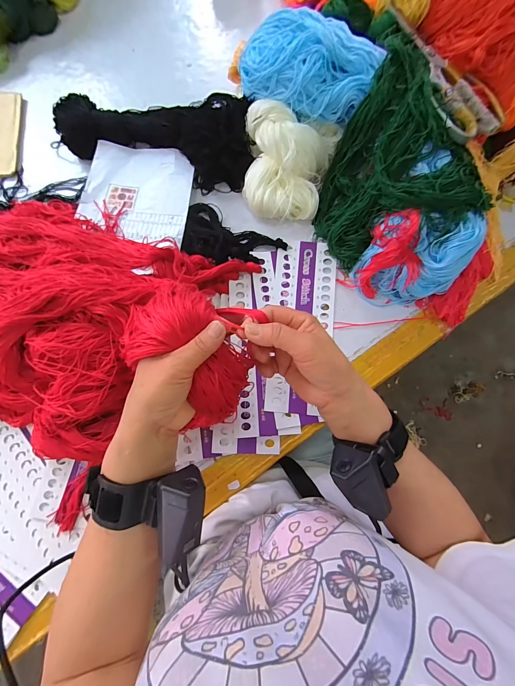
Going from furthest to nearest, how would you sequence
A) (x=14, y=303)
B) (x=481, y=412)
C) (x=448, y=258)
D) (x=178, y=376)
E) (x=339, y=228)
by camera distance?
(x=481, y=412) → (x=339, y=228) → (x=448, y=258) → (x=14, y=303) → (x=178, y=376)

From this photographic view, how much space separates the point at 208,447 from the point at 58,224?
13.78 inches

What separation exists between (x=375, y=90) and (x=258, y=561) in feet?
1.64

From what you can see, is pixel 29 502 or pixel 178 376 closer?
pixel 178 376

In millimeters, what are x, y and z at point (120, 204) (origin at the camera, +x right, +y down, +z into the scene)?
(-194, -196, 418)

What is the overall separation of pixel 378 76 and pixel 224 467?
505 mm

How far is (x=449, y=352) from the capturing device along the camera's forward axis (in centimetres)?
111.3

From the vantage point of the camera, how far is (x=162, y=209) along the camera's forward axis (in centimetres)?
41.7

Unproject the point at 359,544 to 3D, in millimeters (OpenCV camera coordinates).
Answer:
(72, 142, 208)

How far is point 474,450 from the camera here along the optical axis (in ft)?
3.48

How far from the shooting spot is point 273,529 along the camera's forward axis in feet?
0.78

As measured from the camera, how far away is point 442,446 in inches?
41.46

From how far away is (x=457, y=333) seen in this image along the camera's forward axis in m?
1.10

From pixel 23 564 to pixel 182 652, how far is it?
11.82 inches

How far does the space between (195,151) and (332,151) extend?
0.632 ft

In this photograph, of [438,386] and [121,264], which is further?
[438,386]

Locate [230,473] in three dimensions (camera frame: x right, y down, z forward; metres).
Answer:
(-0.034, 0.164, 0.371)

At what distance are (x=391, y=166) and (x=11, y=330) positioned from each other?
0.48m

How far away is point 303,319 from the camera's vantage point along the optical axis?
0.27 meters

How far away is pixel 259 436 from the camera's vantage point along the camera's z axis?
37.5cm

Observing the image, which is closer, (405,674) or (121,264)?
(405,674)

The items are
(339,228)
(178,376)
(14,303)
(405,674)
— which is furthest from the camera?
(339,228)

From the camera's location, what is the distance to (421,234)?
0.37 m
